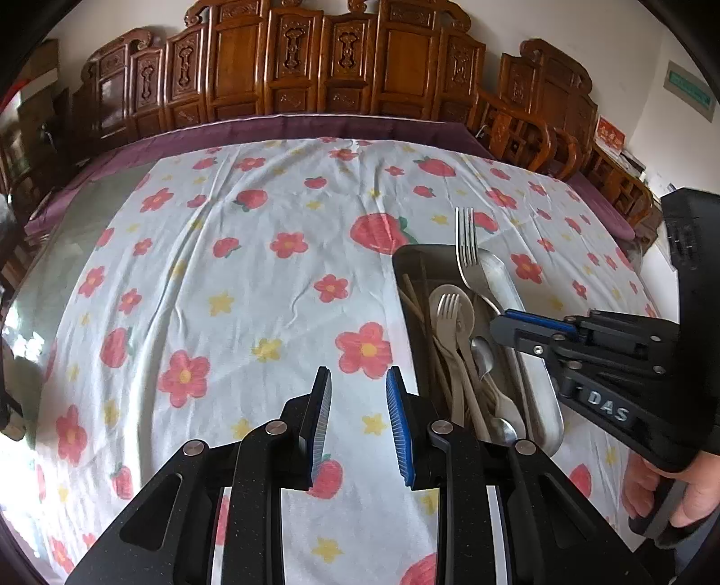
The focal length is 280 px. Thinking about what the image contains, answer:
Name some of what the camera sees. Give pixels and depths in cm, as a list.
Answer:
- tray (405, 257): 25.2 cm

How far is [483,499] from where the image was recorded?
0.160 ft

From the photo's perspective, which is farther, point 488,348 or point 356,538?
point 488,348

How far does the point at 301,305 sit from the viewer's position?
266 millimetres

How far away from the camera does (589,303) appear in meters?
0.32

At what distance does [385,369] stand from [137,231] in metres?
0.40

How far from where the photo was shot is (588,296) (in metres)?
0.32

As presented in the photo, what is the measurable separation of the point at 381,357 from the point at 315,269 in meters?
0.12

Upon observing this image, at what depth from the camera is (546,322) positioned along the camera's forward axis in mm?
140

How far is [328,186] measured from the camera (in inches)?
15.29

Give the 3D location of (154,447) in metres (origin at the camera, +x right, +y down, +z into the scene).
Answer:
(-0.178, 0.122, 0.167)

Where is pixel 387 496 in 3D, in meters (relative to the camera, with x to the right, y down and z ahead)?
(0.022, 0.146, 0.176)

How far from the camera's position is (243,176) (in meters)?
0.39

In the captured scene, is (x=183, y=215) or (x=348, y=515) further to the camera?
(x=183, y=215)

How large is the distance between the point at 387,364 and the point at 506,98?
1375 mm

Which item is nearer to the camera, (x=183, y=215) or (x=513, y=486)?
(x=513, y=486)

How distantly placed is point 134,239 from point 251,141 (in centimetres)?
59.6

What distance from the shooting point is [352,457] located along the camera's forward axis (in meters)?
0.19
